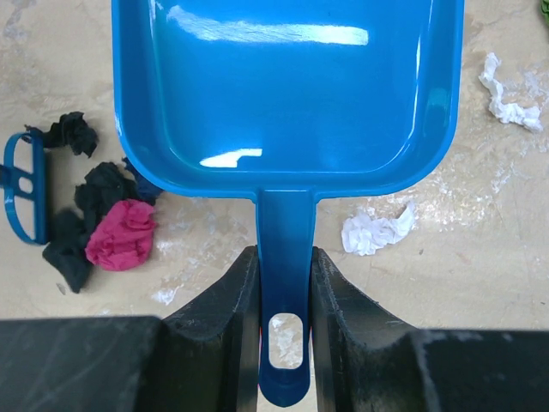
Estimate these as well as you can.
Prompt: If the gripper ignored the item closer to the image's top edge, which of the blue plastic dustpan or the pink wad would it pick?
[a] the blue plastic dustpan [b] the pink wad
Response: [b]

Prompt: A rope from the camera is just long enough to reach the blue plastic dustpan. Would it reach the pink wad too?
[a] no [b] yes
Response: [a]

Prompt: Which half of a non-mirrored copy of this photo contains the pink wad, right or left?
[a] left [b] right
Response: [a]

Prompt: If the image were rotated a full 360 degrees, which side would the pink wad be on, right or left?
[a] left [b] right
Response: [a]

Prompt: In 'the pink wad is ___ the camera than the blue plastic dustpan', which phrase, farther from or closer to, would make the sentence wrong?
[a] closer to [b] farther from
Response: [a]

